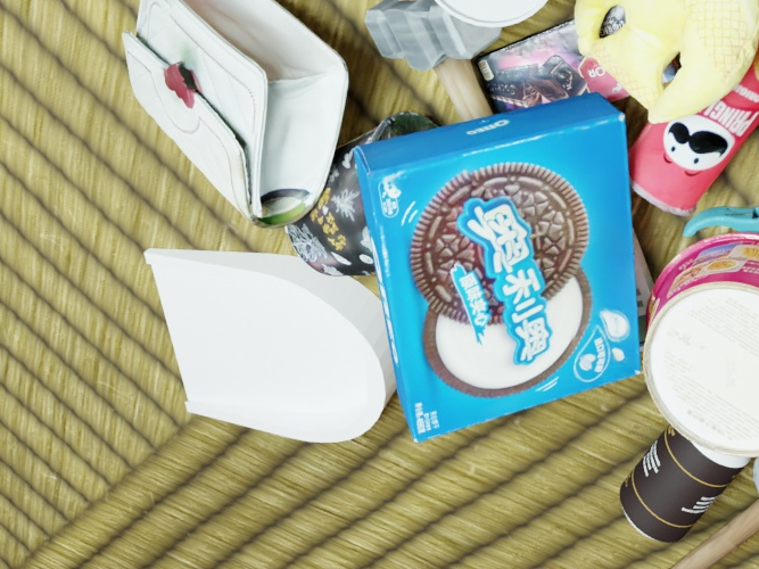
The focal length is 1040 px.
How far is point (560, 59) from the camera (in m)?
0.818
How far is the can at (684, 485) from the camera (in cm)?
92.6
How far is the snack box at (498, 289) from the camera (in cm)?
80.0
